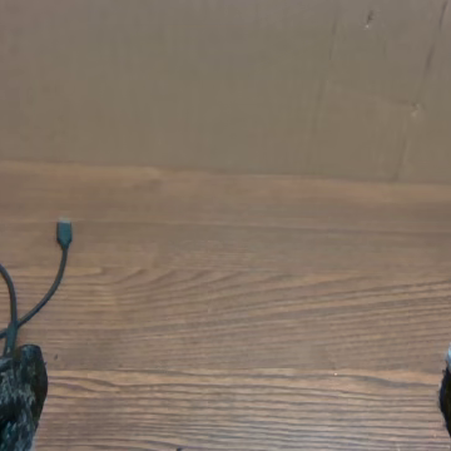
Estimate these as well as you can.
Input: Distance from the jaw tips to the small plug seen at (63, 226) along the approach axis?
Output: 30.5 centimetres
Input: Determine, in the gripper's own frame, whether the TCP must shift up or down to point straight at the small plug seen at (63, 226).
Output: down
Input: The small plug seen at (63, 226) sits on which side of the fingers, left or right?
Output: left
